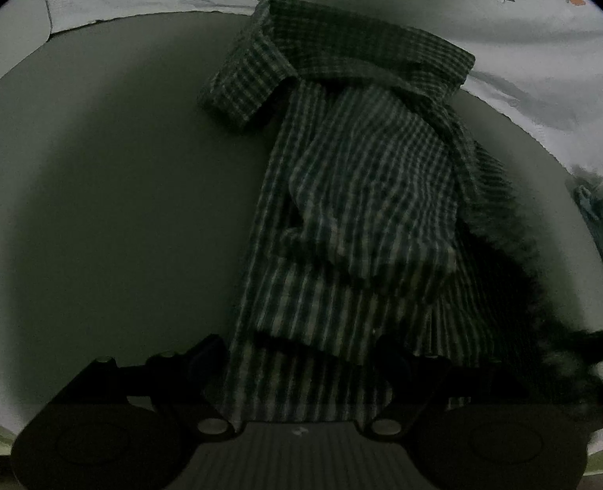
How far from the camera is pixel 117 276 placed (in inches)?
6.40

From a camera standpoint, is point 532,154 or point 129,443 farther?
point 532,154

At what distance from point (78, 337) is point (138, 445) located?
0.452ft

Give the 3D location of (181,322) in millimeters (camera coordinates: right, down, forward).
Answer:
(-71, 44, 158)

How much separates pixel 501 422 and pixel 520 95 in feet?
2.473

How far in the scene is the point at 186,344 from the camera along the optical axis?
15.1cm

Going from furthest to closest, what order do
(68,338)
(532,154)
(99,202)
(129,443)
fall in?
(532,154), (99,202), (68,338), (129,443)

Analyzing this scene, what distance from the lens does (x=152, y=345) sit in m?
0.147

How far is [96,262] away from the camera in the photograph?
0.163 meters

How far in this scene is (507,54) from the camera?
0.408 meters

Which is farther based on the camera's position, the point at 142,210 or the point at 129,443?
the point at 142,210

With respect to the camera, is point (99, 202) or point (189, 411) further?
point (99, 202)

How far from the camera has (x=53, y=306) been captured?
0.139 metres

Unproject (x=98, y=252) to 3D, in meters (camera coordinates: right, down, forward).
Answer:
(-0.138, 0.002, 0.166)

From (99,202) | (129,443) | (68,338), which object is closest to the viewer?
(129,443)

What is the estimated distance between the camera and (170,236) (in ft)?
0.608

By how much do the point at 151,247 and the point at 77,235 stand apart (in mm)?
63

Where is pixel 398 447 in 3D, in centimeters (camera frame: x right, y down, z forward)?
(2.1, 4.2, 4.9)

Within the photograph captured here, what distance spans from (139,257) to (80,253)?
4.8 centimetres

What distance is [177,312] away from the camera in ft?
0.528

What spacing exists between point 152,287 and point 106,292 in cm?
3.3

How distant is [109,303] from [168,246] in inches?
2.16

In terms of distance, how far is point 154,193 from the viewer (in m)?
0.199
